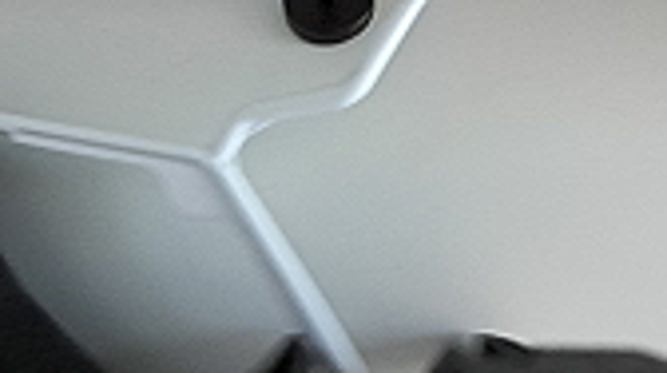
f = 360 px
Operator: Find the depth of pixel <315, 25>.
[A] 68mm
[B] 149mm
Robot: B
